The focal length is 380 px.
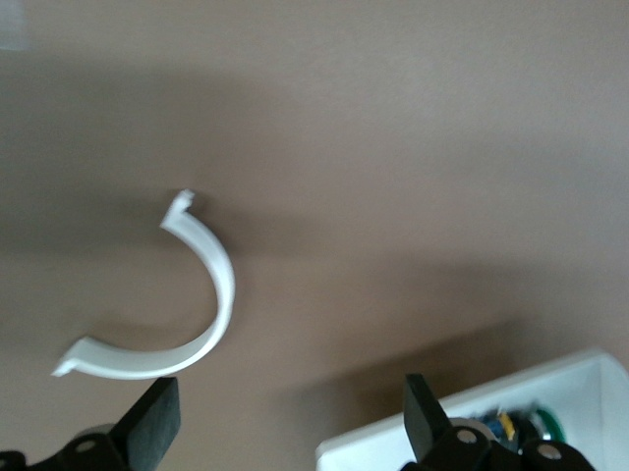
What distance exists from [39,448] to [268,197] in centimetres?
34.8

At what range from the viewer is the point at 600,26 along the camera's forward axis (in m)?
0.28

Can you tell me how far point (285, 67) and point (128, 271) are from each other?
20.6cm

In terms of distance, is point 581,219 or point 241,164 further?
point 581,219

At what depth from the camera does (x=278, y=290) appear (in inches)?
13.35

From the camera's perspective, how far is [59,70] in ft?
0.83

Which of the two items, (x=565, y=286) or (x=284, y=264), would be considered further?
(x=565, y=286)

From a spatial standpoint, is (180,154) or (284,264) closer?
(180,154)

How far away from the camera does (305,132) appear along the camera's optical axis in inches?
11.38

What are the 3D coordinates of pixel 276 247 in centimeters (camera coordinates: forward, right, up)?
(32.3, -3.5, -0.7)

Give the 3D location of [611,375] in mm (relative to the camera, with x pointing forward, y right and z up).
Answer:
(356, 277, -128)

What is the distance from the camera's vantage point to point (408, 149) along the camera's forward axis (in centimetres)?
30.3

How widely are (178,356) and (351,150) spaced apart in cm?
23.3

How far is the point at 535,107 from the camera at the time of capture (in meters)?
0.30

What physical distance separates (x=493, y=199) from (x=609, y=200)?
113 mm

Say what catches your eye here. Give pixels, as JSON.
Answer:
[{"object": "ring", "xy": [225, 286]}]

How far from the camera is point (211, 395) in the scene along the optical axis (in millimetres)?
377

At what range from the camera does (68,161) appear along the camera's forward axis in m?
0.28
